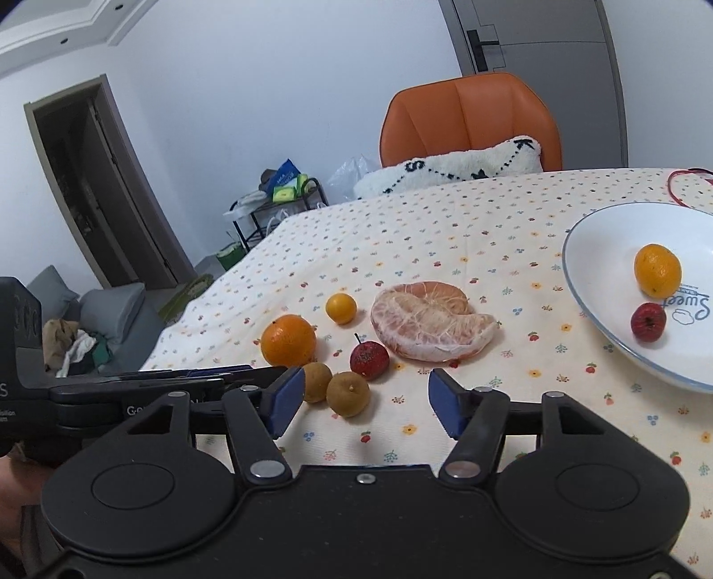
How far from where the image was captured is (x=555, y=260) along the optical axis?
0.816ft

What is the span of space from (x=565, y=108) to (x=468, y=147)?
1.07 m

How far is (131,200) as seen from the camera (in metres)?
2.24

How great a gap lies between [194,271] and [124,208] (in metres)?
0.91

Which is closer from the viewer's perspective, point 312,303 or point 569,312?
point 569,312

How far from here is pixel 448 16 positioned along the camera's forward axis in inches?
47.08

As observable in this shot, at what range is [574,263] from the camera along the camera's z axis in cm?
19.0

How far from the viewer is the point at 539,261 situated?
25.8 centimetres

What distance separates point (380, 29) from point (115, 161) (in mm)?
2305

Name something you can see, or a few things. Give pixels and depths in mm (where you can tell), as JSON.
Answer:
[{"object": "white plate", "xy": [593, 241], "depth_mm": 210}, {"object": "hawthorn", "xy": [647, 322], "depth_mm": 142}, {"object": "longan", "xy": [348, 393], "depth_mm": 187}, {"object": "kumquat", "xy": [657, 270]}]

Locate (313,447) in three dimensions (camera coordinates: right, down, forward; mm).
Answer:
(-31, 92, 182)

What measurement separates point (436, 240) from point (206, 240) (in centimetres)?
271.4

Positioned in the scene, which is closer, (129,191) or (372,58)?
(372,58)

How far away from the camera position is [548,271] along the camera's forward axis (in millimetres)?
243

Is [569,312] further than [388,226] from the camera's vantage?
No

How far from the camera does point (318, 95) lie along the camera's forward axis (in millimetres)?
1665

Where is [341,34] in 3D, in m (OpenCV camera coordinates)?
(-0.134, -1.413, 1.405)

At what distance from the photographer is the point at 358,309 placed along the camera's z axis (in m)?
0.29
